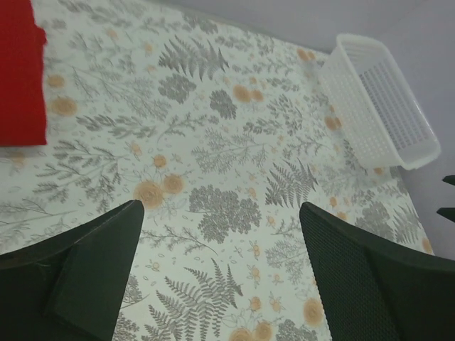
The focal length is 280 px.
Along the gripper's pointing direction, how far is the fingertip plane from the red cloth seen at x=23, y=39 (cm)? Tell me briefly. 23.7 cm more.
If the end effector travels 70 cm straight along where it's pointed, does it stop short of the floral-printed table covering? No
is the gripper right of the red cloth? Yes
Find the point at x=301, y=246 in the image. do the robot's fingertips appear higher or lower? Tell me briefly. The robot's fingertips are higher in the image.
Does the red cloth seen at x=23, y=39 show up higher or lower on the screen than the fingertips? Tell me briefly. The red cloth seen at x=23, y=39 is higher in the frame.
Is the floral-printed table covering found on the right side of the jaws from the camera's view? No
